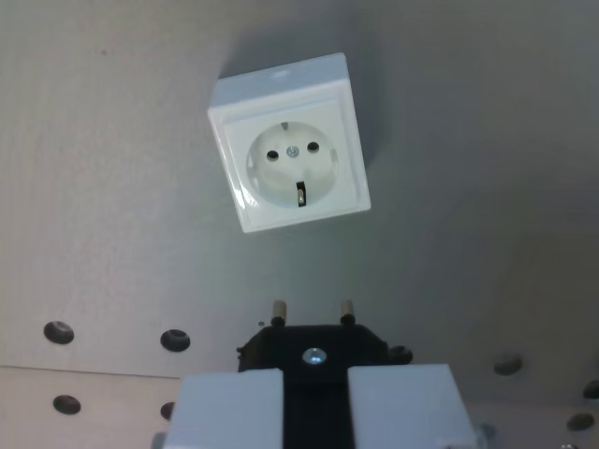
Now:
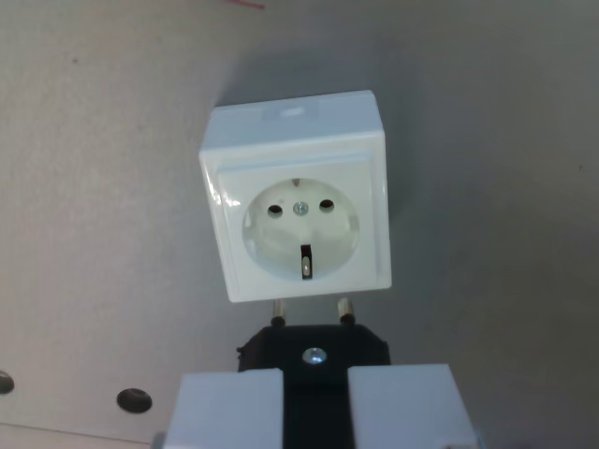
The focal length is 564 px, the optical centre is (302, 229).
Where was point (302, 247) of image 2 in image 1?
[297, 183]
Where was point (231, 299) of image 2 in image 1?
[244, 230]
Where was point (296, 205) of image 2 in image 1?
[288, 149]
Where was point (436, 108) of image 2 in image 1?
[397, 62]
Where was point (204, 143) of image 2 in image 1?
[211, 104]
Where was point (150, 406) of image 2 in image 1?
[188, 345]
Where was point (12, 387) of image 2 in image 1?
[72, 337]
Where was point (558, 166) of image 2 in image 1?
[504, 101]
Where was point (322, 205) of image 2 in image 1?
[309, 147]
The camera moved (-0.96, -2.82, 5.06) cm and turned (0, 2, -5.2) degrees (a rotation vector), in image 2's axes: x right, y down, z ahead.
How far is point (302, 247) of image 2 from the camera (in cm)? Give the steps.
In image 1: (297, 183)
Lens distortion: small
With the camera's turn undone = (297, 183) rotated by (0, -2, 5.2) degrees = (282, 182)
Shift in y = 182 − 247 = -65 px
Pixels from centre = 182 − 229 = -47 px
Depth = (focal length × move down − pixels from centre × move ahead) / shift = (564 × (-2.82) − (-47) × 5.06) / (-65) = (-1590.48 − (-237.82)) / (-65) = -1352.66 / (-65) = 20.8 cm
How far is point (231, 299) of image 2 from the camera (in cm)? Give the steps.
In image 1: (244, 230)
Lens distortion: small
With the camera's turn undone = (244, 230) rotated by (0, -2, 5.2) degrees = (224, 224)
Shift in y = 224 − 299 = -75 px
Pixels from centre = 224 − 229 = -5 px
Depth = (focal length × move down − pixels from centre × move ahead) / shift = (564 × (-2.82) − (-5) × 5.06) / (-75) = (-1590.48 − (-25.3)) / (-75) = -1565.18 / (-75) = 20.9 cm
